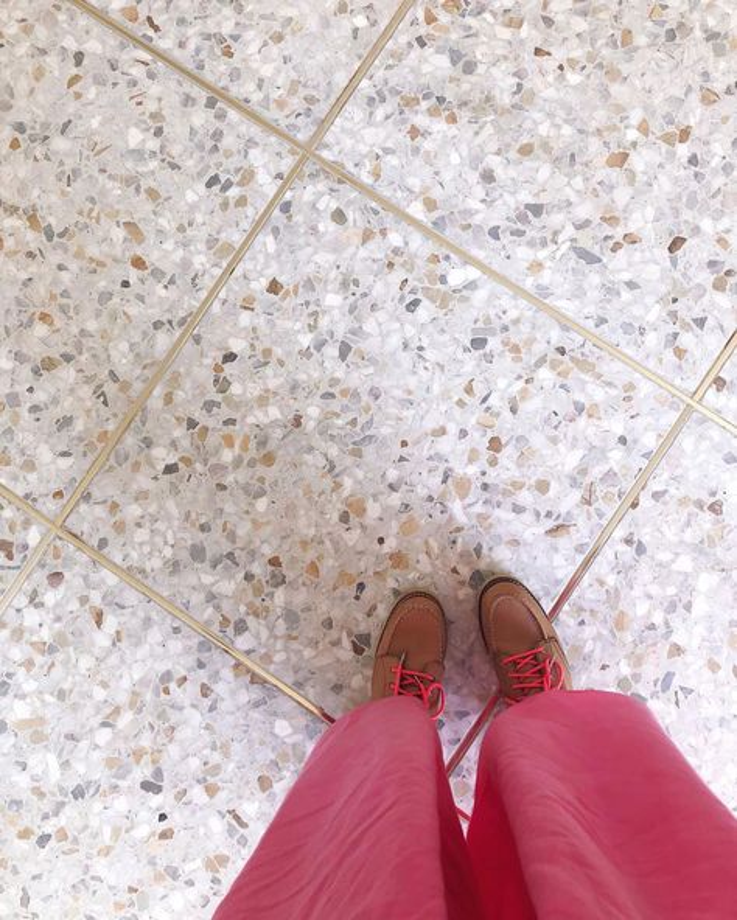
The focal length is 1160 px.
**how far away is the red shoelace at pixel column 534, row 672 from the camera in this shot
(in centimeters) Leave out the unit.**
149

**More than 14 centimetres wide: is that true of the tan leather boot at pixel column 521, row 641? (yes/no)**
no

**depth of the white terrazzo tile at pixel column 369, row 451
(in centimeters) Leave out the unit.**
153

